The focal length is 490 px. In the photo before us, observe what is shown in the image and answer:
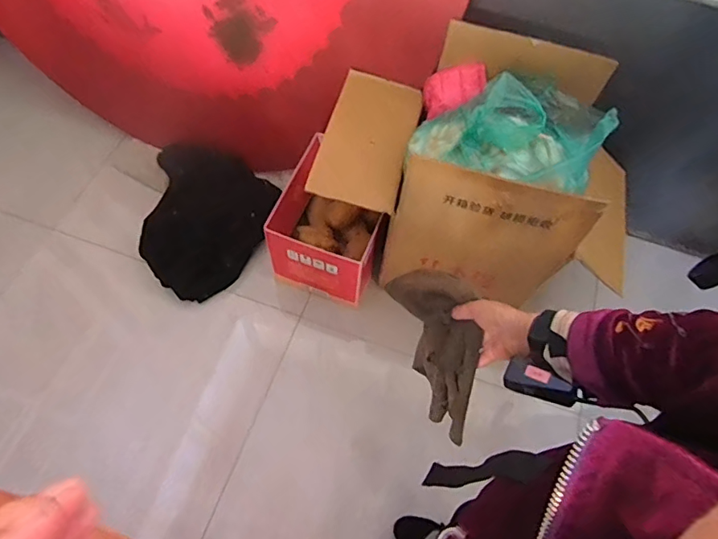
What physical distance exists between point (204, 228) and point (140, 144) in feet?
1.515

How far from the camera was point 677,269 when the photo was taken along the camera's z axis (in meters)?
1.533

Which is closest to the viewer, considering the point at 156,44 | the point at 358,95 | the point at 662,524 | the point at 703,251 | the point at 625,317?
the point at 662,524

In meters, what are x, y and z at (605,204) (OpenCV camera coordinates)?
(0.441, -0.116, 0.881)

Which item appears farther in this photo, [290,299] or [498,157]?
[290,299]

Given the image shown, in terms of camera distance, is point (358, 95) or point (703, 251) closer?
point (358, 95)

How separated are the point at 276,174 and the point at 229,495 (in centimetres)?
92.5

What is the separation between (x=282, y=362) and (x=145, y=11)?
99.7 cm

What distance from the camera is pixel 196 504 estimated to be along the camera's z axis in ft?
4.054

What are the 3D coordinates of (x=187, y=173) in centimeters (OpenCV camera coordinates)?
(-50.5, -28.3, 145.1)

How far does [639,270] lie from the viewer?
60.59 inches

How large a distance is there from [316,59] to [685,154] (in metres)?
1.038

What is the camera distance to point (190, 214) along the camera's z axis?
1360 mm

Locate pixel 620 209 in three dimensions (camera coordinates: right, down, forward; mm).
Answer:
(643, -148, 1214)

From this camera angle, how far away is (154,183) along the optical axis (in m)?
1.561

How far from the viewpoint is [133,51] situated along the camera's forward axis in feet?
4.425

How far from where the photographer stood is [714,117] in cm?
125.1

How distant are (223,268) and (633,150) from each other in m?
1.214

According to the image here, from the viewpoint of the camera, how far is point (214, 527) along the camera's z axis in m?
1.217

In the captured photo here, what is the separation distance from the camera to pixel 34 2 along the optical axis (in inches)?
52.90

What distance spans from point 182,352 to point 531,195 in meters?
1.056

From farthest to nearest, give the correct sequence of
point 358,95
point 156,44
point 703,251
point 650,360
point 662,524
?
point 703,251, point 156,44, point 358,95, point 650,360, point 662,524
